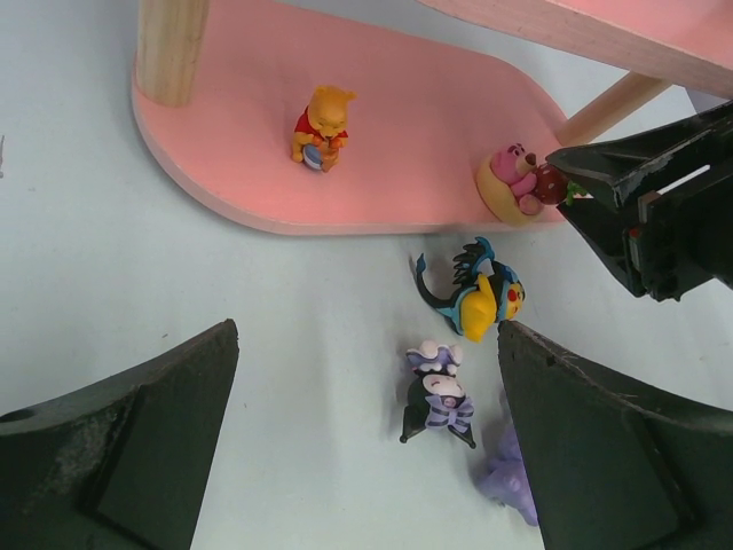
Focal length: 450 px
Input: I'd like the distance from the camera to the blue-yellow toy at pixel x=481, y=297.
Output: Roughly 30.3 centimeters.
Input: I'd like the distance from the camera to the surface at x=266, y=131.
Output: Roughly 27.3 centimeters.
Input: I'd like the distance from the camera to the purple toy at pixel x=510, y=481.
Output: Roughly 26.4 centimeters.
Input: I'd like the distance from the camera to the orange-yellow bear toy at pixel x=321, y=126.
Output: Roughly 25.2 centimeters.
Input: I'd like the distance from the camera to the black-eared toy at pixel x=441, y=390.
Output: Roughly 26.5 centimeters.
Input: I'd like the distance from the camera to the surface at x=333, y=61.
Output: Roughly 32.2 centimeters.
